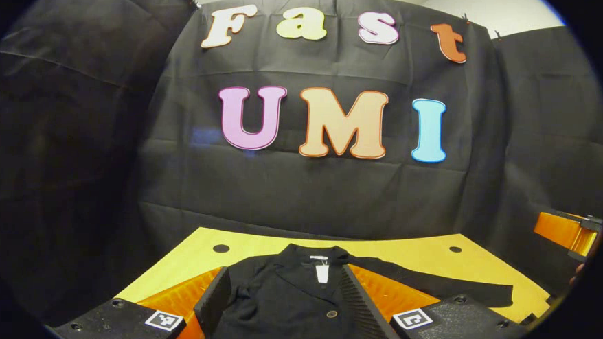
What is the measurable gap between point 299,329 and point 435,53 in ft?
3.820

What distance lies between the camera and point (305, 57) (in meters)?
0.812

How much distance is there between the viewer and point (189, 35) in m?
0.861

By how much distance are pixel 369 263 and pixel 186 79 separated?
3.854 ft

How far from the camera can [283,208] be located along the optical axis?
0.874m

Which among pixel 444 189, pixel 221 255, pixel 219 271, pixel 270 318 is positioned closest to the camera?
pixel 219 271

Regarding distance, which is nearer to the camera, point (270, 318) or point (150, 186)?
point (270, 318)

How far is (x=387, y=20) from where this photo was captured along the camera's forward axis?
2.450 feet

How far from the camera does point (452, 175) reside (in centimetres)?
71.2

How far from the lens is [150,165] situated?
862 millimetres

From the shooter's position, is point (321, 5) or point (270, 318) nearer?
point (270, 318)

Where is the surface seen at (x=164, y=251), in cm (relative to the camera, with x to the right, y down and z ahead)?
(-70.9, 49.8, 90.2)

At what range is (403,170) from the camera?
2.640ft

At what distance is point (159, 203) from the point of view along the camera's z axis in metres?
0.888

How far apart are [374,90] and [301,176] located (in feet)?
1.633

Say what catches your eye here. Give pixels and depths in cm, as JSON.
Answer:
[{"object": "jacket", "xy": [288, 328], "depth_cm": 30.4}, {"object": "table", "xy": [397, 258], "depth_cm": 58.9}]

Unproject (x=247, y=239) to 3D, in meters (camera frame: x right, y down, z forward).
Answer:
(-0.181, 0.275, 0.694)

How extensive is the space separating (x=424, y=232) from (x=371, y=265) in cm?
37.4
